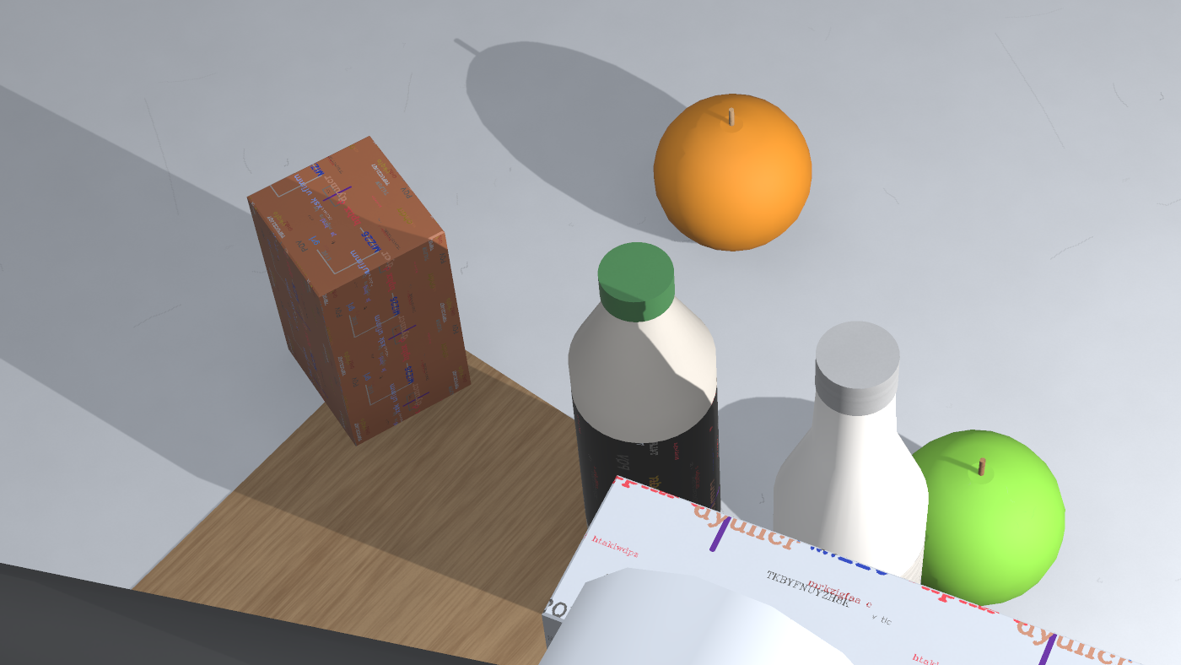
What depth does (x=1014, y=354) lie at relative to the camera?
3.720 feet

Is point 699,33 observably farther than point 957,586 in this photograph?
Yes

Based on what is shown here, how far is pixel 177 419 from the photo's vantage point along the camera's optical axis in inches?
44.91

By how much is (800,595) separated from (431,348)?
0.43 metres

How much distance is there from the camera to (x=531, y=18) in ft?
4.21

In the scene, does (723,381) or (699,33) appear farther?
(699,33)

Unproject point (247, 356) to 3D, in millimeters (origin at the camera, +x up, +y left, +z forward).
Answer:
(-12, 166, 1161)

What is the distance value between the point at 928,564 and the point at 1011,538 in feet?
0.12

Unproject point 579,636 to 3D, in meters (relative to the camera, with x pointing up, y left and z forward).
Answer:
(-0.075, 0.003, 0.589)

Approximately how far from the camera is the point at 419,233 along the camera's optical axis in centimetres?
104.8

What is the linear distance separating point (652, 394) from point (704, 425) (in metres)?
0.04

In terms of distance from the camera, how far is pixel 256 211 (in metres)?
1.06

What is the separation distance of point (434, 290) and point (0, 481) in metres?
0.23

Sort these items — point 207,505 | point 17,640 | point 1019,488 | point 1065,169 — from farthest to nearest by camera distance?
point 1065,169 → point 207,505 → point 1019,488 → point 17,640

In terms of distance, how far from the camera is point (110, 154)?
1244mm

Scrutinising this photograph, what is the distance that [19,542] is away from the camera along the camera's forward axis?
43.50 inches

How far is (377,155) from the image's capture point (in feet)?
3.53

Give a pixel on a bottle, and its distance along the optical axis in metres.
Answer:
[644,385], 0.960 metres
